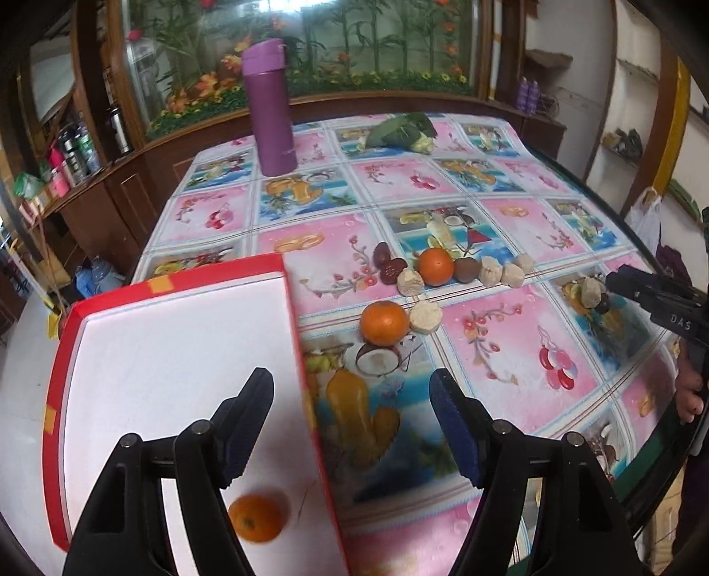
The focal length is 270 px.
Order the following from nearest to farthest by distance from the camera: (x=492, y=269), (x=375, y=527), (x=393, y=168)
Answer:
(x=375, y=527), (x=492, y=269), (x=393, y=168)

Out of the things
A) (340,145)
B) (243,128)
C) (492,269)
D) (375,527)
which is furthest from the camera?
(243,128)

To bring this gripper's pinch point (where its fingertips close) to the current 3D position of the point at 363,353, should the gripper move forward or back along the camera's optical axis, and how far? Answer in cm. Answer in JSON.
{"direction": "forward", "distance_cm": 7.1}

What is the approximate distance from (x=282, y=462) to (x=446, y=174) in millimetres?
431

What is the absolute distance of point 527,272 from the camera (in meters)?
0.24

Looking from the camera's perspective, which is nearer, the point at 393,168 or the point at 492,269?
the point at 492,269

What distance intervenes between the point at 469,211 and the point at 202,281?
12.52 inches

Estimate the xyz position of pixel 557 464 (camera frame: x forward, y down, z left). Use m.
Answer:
(0.054, 0.050, -0.063)

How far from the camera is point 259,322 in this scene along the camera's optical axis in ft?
0.70

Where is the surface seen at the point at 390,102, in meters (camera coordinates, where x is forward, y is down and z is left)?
(1.039, -0.937, -0.185)

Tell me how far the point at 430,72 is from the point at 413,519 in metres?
1.62

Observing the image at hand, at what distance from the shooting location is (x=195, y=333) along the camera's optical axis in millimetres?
205

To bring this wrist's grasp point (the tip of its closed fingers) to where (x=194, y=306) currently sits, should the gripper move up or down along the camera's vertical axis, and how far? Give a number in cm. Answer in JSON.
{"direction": "up", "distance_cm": 2.8}

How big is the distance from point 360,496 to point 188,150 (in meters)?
1.43

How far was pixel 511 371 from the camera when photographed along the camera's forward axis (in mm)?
182

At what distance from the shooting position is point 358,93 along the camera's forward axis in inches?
39.51

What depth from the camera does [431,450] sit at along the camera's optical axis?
0.501ft

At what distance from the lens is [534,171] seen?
426mm

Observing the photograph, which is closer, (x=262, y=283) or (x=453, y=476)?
(x=453, y=476)

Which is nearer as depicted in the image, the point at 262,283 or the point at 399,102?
the point at 262,283

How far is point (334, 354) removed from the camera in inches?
7.94

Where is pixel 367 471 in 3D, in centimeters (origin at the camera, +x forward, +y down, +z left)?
(14.7, 10.8, -1.0)

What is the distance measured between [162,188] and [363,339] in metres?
1.46

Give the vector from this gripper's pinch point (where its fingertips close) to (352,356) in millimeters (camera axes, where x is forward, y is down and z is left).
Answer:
(69, 7, -1)

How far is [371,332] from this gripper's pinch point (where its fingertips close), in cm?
6.1

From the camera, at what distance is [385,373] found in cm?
19.0

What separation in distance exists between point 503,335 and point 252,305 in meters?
0.21
